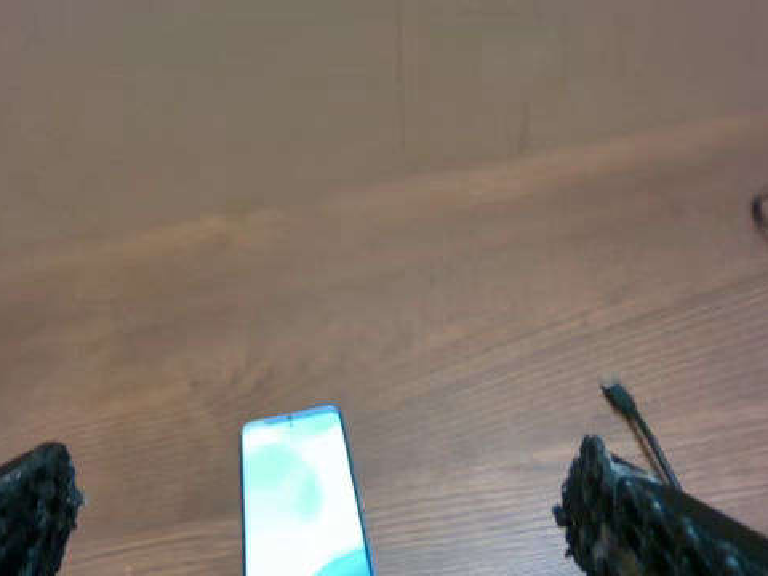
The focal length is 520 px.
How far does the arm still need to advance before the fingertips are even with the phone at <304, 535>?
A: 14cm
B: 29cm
A

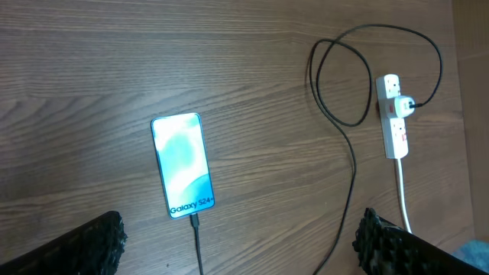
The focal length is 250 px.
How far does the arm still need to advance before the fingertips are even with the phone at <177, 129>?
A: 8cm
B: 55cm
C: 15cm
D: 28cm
D

